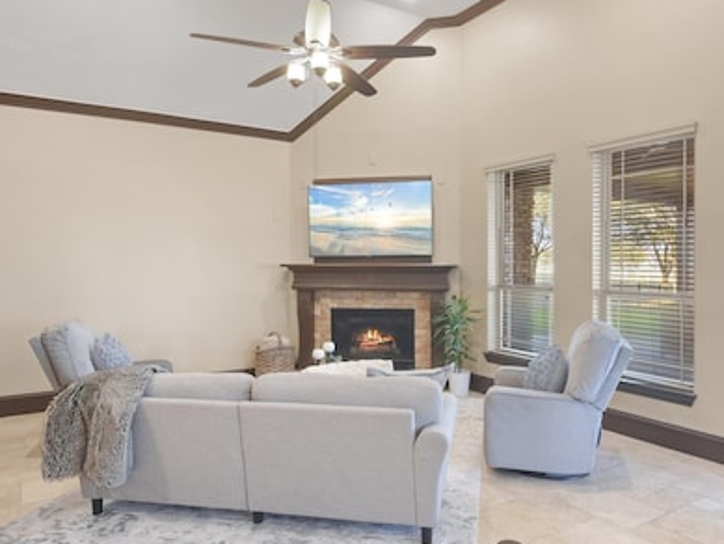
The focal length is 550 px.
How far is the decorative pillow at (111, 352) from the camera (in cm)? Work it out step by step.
Endpoints: (90, 358), (132, 358)
Actual size ≈ 29.9 cm
Size in the image = 132 - 90 = 42 px
Distance from the camera = focal length × actual size / size in the image = 550 × 29.9 / 42 = 391.5 cm
